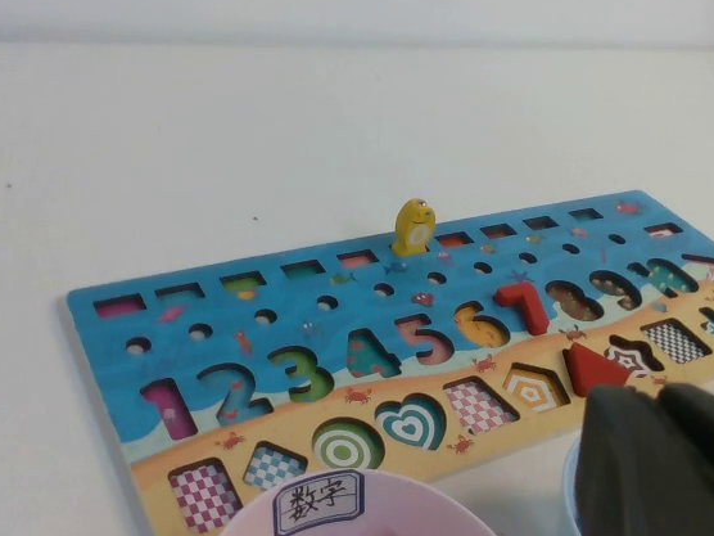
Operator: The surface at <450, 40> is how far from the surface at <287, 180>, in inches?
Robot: Approx. 14.8 in
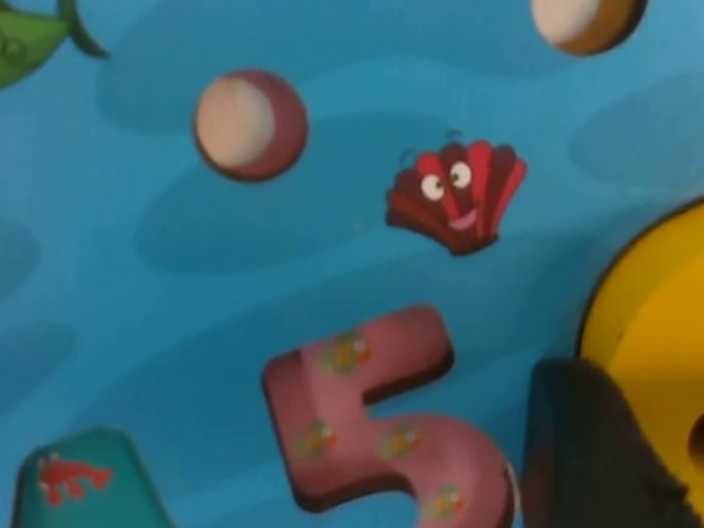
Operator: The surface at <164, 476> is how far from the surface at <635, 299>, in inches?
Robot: Approx. 2.2 in
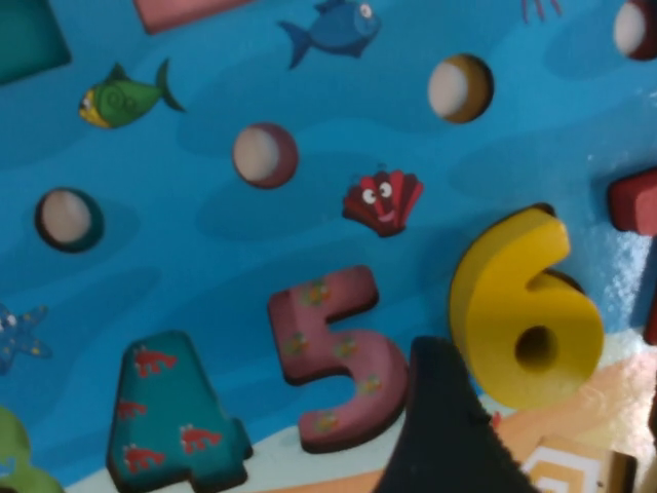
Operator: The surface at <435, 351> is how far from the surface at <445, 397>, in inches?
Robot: Approx. 0.7 in
